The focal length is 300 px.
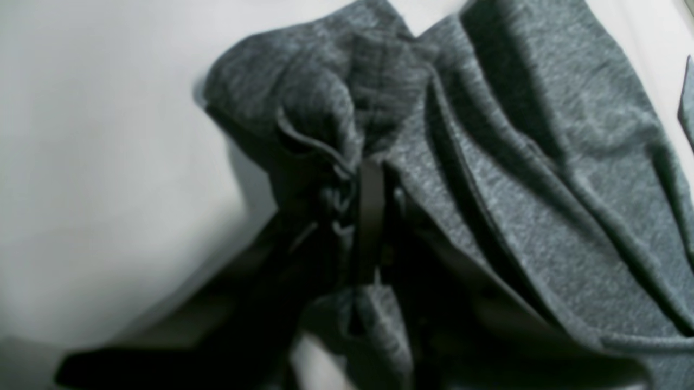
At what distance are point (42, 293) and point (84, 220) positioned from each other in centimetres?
2.7

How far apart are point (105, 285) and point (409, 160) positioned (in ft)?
0.422

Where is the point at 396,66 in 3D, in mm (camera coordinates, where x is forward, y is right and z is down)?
(125, 19, -56)

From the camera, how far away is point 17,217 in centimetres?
9.8

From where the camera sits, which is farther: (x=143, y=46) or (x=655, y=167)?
(x=655, y=167)

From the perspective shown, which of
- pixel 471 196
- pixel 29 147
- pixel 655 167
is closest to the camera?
pixel 29 147

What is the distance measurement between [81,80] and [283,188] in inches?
3.34

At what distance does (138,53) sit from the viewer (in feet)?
0.383

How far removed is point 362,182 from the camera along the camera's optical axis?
9.6 centimetres

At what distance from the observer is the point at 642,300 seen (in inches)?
7.25

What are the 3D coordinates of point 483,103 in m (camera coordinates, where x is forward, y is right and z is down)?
(0.151, 0.067, -0.048)

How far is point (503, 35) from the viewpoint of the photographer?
0.160m

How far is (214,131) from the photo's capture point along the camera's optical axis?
121 millimetres

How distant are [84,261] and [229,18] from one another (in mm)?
113

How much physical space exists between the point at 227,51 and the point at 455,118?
0.108 meters

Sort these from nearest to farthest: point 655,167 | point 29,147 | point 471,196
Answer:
point 29,147, point 471,196, point 655,167

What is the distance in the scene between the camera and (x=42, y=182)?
0.101 m

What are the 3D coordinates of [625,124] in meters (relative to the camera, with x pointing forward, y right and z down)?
(0.191, 0.179, -0.049)

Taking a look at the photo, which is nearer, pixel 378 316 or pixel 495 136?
pixel 378 316

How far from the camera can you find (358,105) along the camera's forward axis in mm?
123

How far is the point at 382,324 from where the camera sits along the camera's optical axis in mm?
110

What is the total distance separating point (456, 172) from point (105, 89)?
0.498 feet
